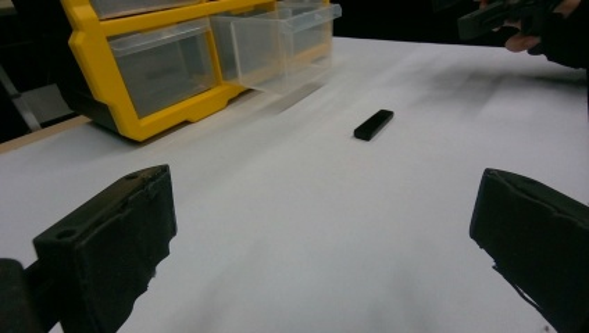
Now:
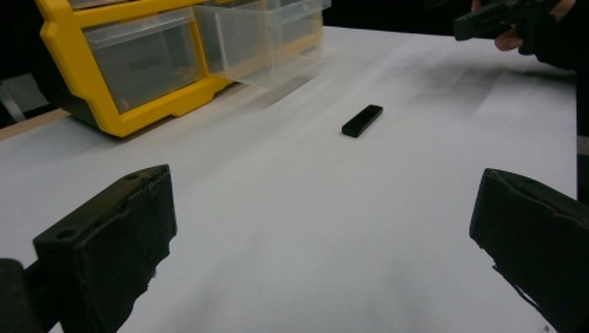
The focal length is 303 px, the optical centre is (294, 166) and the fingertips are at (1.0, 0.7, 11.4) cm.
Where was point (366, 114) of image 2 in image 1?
[377, 118]
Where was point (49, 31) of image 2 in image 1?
[77, 39]
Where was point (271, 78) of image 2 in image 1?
[284, 85]
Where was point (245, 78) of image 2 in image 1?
[258, 85]
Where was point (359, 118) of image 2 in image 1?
[370, 122]
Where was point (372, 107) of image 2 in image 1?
[383, 111]
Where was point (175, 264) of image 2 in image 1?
[180, 268]
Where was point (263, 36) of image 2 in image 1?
[276, 45]
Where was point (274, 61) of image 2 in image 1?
[286, 69]
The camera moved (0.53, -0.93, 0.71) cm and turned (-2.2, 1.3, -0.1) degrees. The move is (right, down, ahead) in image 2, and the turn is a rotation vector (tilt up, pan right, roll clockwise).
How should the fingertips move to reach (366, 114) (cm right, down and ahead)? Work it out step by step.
Same point in image 1: (377, 118)
Lens distortion: small
With the camera's turn undone = (377, 118) rotated by (2.2, -1.3, 0.1) degrees = (370, 106)
Parallax in y = 106 − 114 = -8 px, too small to triangulate
Estimated depth ≈ 31.1 cm
Right of the camera = (x − centre x) × depth / focal length = (366 − 294) × 31.1 / 303 = 7.4 cm
Down from the camera = (y − centre y) × depth / focal length = (114 − 166) × 31.1 / 303 = -5.3 cm
Offset = (right, down, depth) − fingertips = (7.4, -5.3, 31.1) − (1.0, 0.7, 11.4) = (6.4, -6.0, 19.7) cm
If I closed now, would that point be between the fingertips? no
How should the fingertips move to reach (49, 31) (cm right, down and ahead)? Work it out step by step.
Same point in image 1: (77, 39)
Lens distortion: small
With the camera's turn undone = (77, 39) rotated by (2.2, -1.3, 0.1) degrees = (63, 22)
Parallax in x = 63 − 49 = 14 px
Pixels from centre = 63 − 294 = -231 px
Depth = (focal length × move right − pixels from centre × move ahead) / parallax = (303 × 0.53 − (-231) × 0.71) / 14 = (160.59 − (-164.01)) / 14 = 324.6 / 14 = 23.2 cm
Right of the camera ≈ -19.0 cm
Down from the camera ≈ -10.5 cm
Offset = (right, down, depth) − fingertips = (-19.0, -10.5, 23.2) − (1.0, 0.7, 11.4) = (-20.0, -11.2, 11.8) cm
If I closed now, would that point be between the fingertips? no
